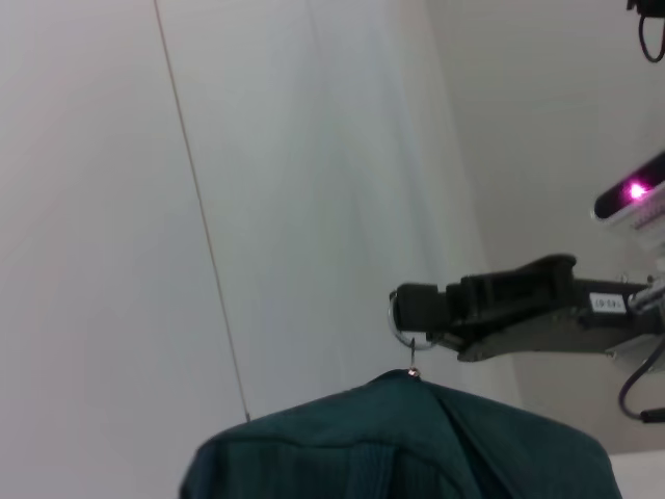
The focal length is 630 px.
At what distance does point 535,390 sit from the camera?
1.506 m

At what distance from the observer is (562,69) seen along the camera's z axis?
145.5cm

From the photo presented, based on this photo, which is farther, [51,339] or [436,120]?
[436,120]

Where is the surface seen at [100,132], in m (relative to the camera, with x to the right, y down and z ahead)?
(-0.183, -0.097, 0.517)

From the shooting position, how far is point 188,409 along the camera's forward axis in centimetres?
53.3

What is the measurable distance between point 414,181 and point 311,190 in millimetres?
410

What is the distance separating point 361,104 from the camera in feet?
3.348

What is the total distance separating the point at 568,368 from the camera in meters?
1.471

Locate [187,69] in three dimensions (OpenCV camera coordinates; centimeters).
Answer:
(-13.9, -18.4, 63.9)

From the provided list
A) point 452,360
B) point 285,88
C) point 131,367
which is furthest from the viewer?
point 452,360

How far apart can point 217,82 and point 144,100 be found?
12.5 centimetres

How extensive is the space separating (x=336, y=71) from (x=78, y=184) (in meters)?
0.564

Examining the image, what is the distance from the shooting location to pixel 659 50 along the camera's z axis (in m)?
1.379

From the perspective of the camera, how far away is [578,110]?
1.444m

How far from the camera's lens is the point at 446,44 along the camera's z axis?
1564mm

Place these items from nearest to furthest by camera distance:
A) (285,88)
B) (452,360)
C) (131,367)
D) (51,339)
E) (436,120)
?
(51,339) < (131,367) < (285,88) < (452,360) < (436,120)

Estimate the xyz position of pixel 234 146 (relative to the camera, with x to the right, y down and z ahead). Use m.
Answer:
(-0.098, -0.114, 0.678)

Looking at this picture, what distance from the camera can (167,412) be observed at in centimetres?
51.1

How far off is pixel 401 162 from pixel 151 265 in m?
0.686

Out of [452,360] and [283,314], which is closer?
[283,314]

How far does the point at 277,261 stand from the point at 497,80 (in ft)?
3.354

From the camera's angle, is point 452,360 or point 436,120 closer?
point 452,360

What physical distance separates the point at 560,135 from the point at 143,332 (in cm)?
121.9
